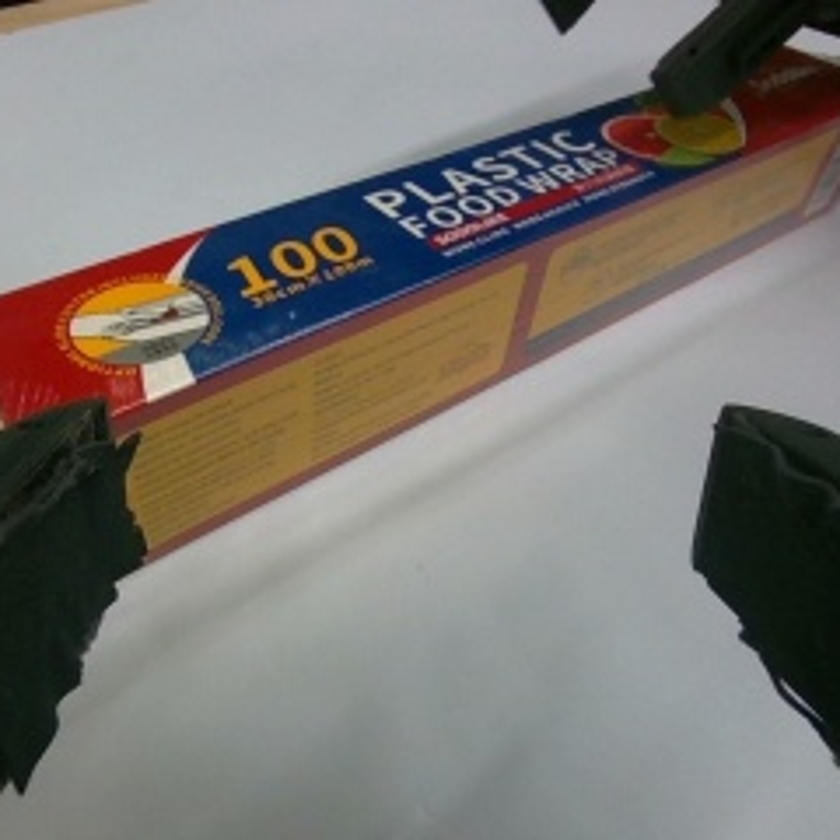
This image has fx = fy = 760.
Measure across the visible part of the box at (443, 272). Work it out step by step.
Actual size ≈ 7.1 cm
Edges: (408, 165), (482, 391)
Size in pixels = √((482 − 408)² + (391 − 165)²) = 238 px
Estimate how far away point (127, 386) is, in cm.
15.8
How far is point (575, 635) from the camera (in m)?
0.182
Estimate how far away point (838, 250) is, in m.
0.305
